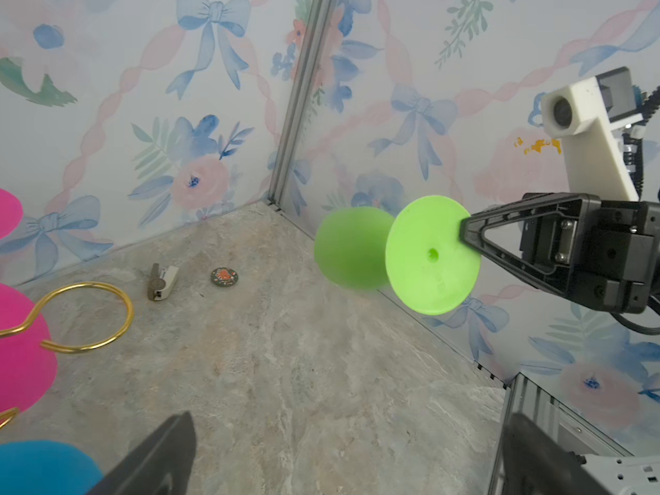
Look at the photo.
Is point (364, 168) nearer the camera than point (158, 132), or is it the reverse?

point (158, 132)

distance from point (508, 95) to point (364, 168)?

33.1 cm

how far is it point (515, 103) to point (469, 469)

57.7 cm

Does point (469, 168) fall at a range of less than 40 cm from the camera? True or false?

false

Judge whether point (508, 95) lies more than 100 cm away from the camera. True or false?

false

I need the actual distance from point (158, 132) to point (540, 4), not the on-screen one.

66.3 cm

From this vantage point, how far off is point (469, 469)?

55.1 cm

